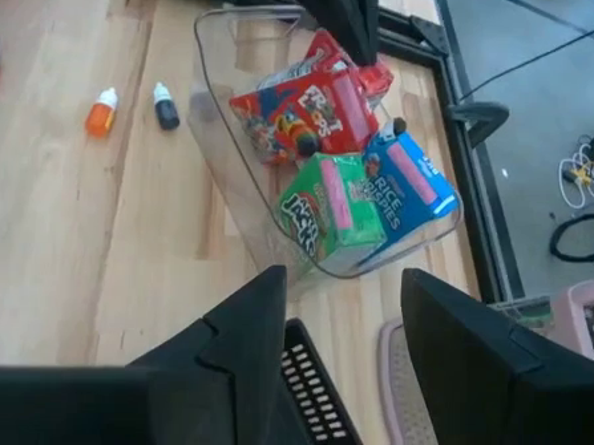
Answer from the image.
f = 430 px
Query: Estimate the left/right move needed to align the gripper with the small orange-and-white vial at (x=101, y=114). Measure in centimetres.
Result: 19.7 cm to the left
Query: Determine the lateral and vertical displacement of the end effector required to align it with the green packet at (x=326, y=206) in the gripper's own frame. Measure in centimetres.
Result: 0.2 cm to the left and 4.8 cm down
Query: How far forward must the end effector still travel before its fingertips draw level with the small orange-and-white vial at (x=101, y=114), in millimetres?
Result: about 286 mm
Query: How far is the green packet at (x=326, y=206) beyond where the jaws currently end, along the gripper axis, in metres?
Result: about 0.184 m
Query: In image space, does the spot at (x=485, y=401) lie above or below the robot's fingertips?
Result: below
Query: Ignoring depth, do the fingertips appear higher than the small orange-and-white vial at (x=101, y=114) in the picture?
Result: no
